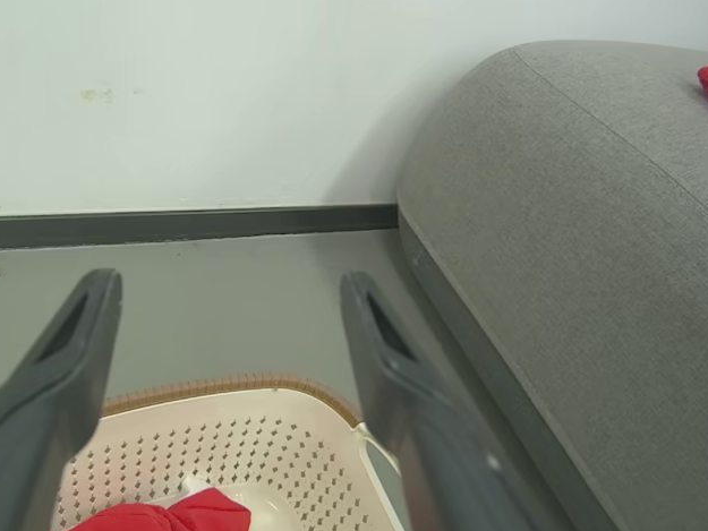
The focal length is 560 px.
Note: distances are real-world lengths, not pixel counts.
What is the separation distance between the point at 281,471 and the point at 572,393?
0.844ft

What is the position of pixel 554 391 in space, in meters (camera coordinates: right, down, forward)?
(0.173, 0.111, 0.527)

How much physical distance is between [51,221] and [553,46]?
0.58 meters

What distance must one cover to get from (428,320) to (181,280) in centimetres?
31.5

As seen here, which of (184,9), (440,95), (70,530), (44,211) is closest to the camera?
(70,530)

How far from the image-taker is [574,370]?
50.9 centimetres

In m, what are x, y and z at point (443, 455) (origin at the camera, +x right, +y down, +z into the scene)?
(0.012, 0.026, 0.078)

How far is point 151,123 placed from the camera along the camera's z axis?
55.6 centimetres

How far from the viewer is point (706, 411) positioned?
1.407ft

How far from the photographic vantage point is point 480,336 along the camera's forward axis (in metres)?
0.60

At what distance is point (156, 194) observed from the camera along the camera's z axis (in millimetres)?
626

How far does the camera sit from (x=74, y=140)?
529mm

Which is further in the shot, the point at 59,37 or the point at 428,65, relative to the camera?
the point at 428,65

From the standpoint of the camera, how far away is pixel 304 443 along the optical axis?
44.9 cm

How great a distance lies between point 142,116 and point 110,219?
145 millimetres

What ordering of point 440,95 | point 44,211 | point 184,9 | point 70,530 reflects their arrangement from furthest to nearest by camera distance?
point 440,95, point 44,211, point 184,9, point 70,530

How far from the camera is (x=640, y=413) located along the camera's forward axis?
1.527ft

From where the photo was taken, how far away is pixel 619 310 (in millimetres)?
476

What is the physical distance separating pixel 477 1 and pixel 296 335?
1.363ft

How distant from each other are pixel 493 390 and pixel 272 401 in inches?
11.17

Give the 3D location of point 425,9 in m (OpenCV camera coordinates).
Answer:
(0.074, -0.270, 0.601)

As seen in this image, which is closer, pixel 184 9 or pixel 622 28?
pixel 184 9

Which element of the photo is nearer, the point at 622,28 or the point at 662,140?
the point at 662,140
